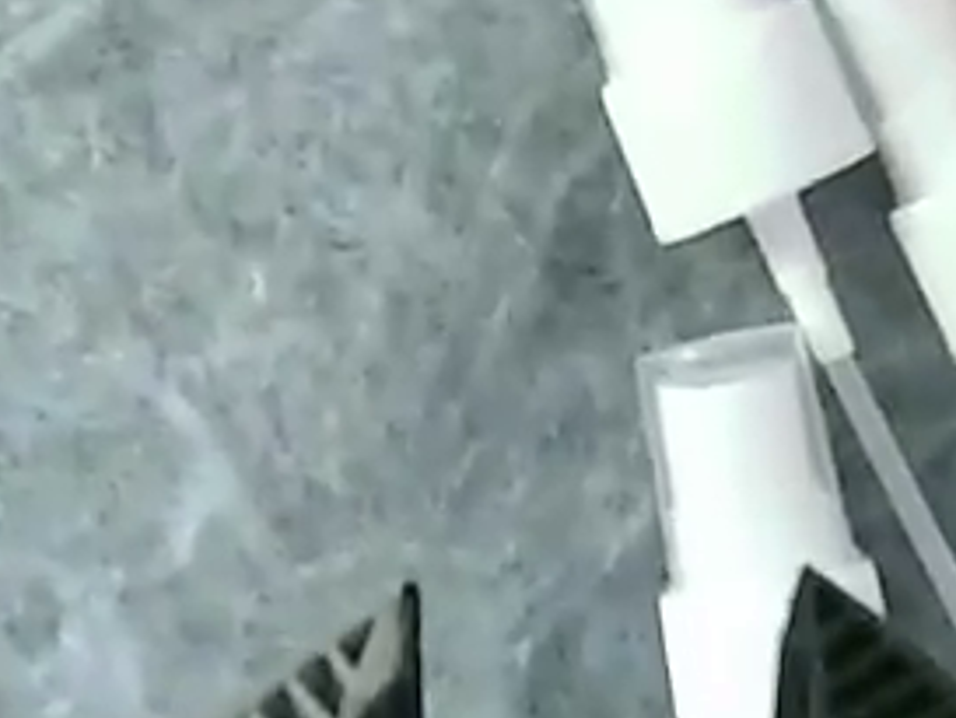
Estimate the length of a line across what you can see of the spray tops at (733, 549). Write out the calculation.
Real size ≈ 1.8 cm
Opposite edges: (668, 559), (852, 532)
Size in pixels = √((852 − 668)² + (559 − 532)²) = 186 px
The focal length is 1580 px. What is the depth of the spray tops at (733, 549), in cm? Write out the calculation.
Depth = focal length × real size / size in pixels = 1580 × 1.8 / 186 = 15.3 cm
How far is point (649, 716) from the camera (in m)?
0.163
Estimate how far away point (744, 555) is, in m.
0.150
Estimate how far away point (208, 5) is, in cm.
16.0
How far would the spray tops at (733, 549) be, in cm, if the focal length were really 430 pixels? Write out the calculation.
Depth = focal length × real size / size in pixels = 430 × 1.8 / 186 = 4.2 cm
